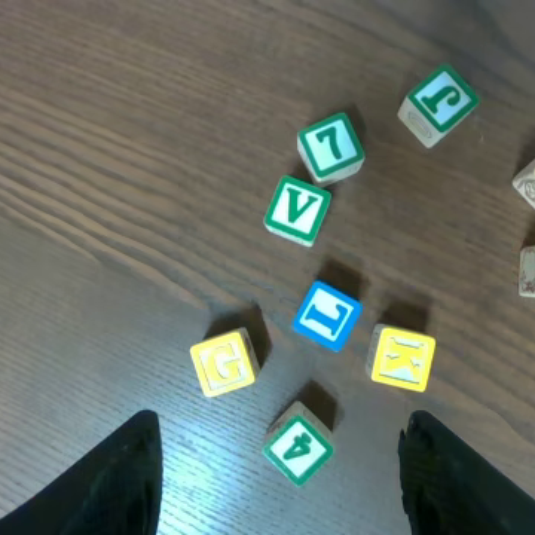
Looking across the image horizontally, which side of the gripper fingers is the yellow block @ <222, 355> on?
Left
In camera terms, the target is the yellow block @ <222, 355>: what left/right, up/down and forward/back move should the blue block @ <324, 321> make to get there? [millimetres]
57 mm left, 19 mm down and 3 mm forward
